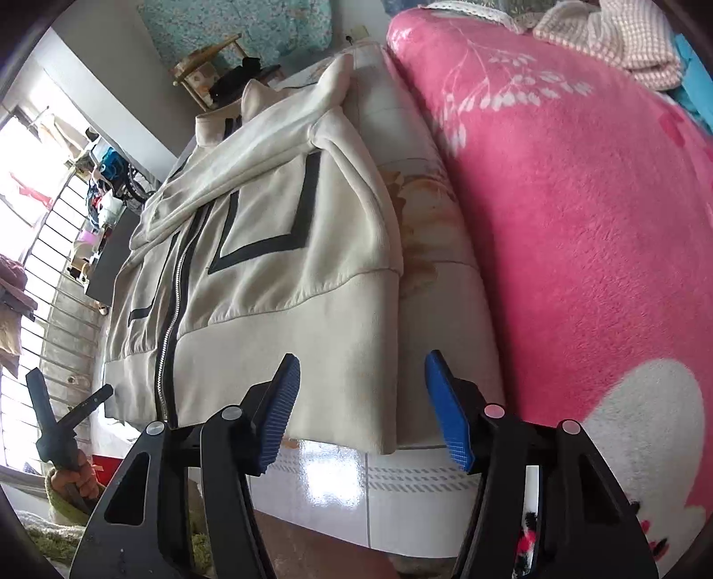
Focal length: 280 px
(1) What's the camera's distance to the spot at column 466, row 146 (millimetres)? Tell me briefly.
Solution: 189 millimeters, roughly.
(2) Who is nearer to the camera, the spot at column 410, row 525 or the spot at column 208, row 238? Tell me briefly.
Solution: Closer: the spot at column 410, row 525
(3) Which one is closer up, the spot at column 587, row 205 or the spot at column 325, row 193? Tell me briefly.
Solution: The spot at column 587, row 205 is in front.
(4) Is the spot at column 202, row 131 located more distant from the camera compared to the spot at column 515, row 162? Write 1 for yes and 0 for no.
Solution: 1
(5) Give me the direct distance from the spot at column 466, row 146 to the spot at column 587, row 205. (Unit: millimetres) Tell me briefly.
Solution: It comes to 115 millimeters.
